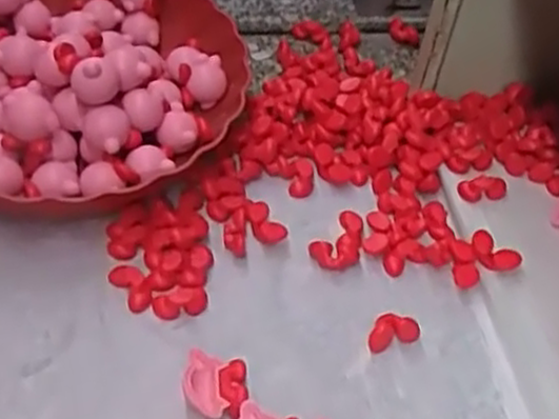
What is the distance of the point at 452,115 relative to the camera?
0.547 m

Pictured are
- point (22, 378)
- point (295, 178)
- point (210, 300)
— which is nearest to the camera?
point (22, 378)

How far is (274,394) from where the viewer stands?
429 mm

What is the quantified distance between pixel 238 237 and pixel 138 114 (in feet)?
0.353

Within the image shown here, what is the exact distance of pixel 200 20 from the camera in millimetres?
586

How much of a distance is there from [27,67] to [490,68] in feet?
1.062

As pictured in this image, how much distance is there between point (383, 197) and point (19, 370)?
249mm

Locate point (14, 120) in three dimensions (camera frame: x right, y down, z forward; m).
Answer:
(-0.167, -0.057, 0.488)

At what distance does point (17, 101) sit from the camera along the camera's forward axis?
0.492m

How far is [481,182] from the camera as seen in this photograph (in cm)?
52.0

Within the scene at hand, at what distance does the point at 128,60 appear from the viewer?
1.642 feet

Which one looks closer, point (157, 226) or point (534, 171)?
point (157, 226)

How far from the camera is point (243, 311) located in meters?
0.462

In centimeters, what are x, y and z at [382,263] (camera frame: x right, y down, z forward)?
(6.5, 3.3, 49.6)

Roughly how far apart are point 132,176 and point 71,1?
18.2 centimetres

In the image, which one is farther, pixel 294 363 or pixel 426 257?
pixel 426 257

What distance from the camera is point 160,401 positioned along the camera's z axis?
1.368 ft

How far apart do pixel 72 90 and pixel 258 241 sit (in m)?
0.151

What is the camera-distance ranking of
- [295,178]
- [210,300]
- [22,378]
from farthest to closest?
[295,178] → [210,300] → [22,378]

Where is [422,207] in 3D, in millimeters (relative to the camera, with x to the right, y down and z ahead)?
(96, -2, 527)

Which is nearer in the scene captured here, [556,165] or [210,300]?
[210,300]

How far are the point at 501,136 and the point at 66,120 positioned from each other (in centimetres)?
29.3

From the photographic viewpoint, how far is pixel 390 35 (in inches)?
25.55
